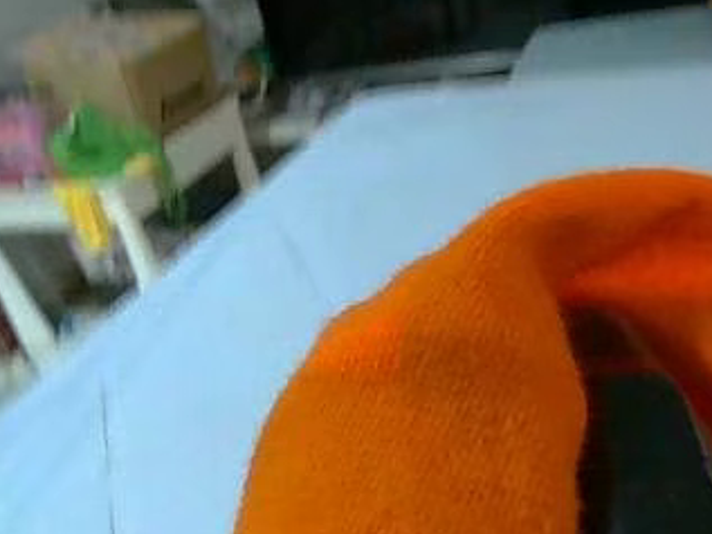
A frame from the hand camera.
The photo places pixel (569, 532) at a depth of 2.3 inches.
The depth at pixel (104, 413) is 15.8 inches.
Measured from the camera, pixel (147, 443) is 14.7 inches away.
